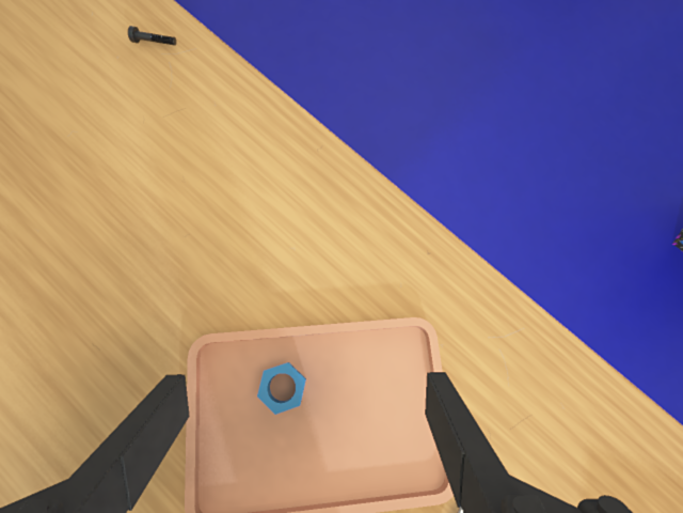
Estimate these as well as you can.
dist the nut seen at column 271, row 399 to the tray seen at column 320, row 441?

approx. 4.1 cm

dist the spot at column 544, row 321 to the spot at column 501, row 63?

approx. 146.7 cm

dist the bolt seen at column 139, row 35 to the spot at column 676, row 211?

approx. 165.7 cm

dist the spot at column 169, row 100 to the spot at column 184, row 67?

approx. 3.2 cm

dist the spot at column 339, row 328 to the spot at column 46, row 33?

approx. 32.2 cm

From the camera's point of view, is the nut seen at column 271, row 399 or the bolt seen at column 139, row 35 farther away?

the bolt

